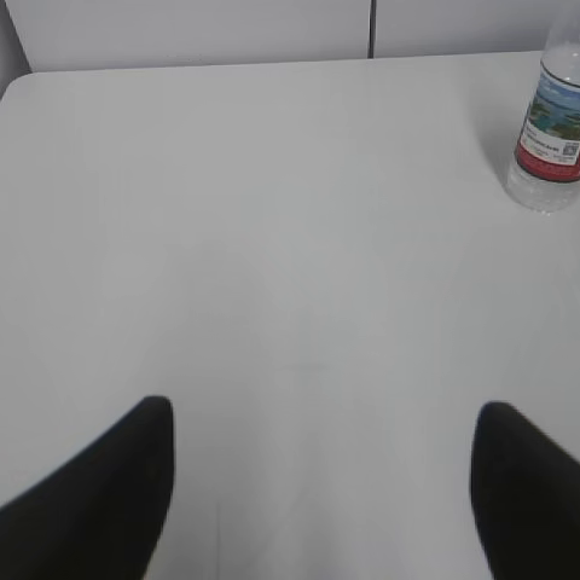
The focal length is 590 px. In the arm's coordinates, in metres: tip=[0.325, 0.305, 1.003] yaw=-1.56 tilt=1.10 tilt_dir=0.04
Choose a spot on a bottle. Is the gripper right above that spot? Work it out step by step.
Bottle: pixel (566, 116)
Where the gripper would land: below the picture
Error right in the picture ≈ 0.166 m
Error up in the picture ≈ 0.321 m
Picture right, in the arm's axes = (cos(yaw), sin(yaw)) = (cos(-1.56), sin(-1.56)) = (0.011, -1.000)
Picture up, in the arm's axes = (-sin(yaw), cos(yaw)) = (1.000, 0.011)
Move = error right * picture right + error up * picture up = 0.166 * (0.011, -1.000) + 0.321 * (1.000, 0.011) = (0.323, -0.162) m
Target = tip + move = (0.325, 0.305) + (0.323, -0.162) = (0.648, 0.143) m
Distance to move = sqrt(0.323^2 + (-0.162)^2) = 0.361 m
Lined up (within 0.02 m)? 0.361 >= 0.02, so no
